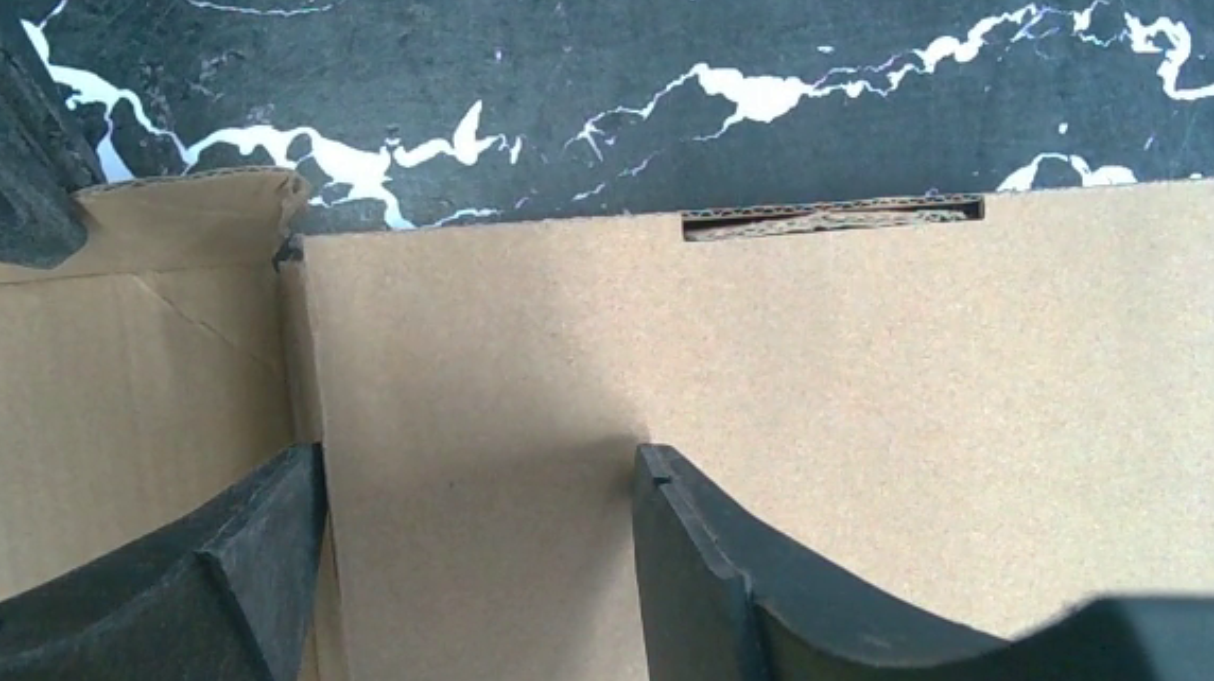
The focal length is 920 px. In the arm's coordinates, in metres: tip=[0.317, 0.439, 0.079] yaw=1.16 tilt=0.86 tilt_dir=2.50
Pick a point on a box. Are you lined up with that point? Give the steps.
Box: at (924, 368)
Going straight down, the gripper lands at: (475, 463)
Error right in the image ≈ 0.077 m
Error up in the image ≈ 0.015 m
Image right, in the arm's axes = (cos(yaw), sin(yaw)) = (cos(1.16), sin(1.16)) = (0.399, 0.917)
Image up, in the arm's axes = (-sin(yaw), cos(yaw)) = (-0.917, 0.399)
Move = error right · image right + error up · image up = 0.077 · (0.399, 0.917) + 0.015 · (-0.917, 0.399) = (0.017, 0.077) m
New position = tip + move = (0.317, 0.439) + (0.017, 0.077) = (0.334, 0.516) m
Distance to move = √(0.017² + 0.077²) = 0.079 m
Lined up (within 0.02 m)? 0.079 ≥ 0.02, so no
